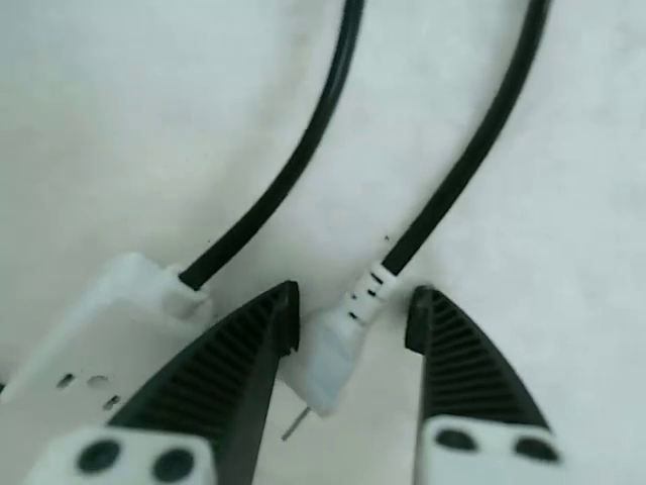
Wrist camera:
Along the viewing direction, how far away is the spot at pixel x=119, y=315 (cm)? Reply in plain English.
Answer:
In this image, the depth of the spot at pixel x=119, y=315 is roughly 9.8 cm.
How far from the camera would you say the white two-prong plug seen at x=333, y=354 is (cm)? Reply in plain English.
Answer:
In this image, the depth of the white two-prong plug seen at x=333, y=354 is roughly 11.8 cm.
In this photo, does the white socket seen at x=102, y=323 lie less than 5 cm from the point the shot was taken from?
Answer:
No.
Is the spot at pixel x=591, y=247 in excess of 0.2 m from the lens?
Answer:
No.
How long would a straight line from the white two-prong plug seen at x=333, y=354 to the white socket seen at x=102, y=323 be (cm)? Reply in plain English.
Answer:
Between the white two-prong plug seen at x=333, y=354 and the white socket seen at x=102, y=323, the distance is 5.5 cm.
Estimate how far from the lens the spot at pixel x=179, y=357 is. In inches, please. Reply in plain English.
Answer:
The estimated depth of the spot at pixel x=179, y=357 from the camera is 3.8 in.
